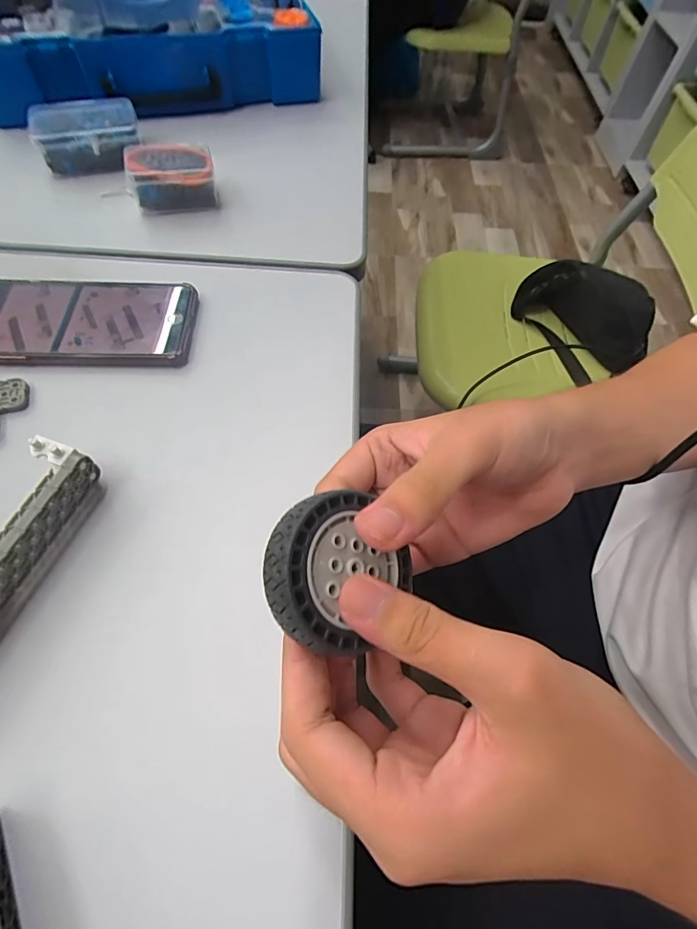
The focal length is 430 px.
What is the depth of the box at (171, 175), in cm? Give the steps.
Edges: (126, 176), (214, 176)
Real span ≈ 8.0 cm
Span in the image = 214 − 126 = 88 px
Distance from the camera = focal length × real span ÷ span in the image = 430 × 8.0 ÷ 88 = 39.1 cm
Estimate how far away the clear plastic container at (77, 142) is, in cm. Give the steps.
Edges: (30, 137), (140, 138)
Real span ≈ 10.8 cm
Span in the image = √((140 − 30)² + (138 − 137)²) = 110 px
Distance from the camera = focal length × real span ÷ span in the image = 430 × 10.8 ÷ 110 = 42.2 cm
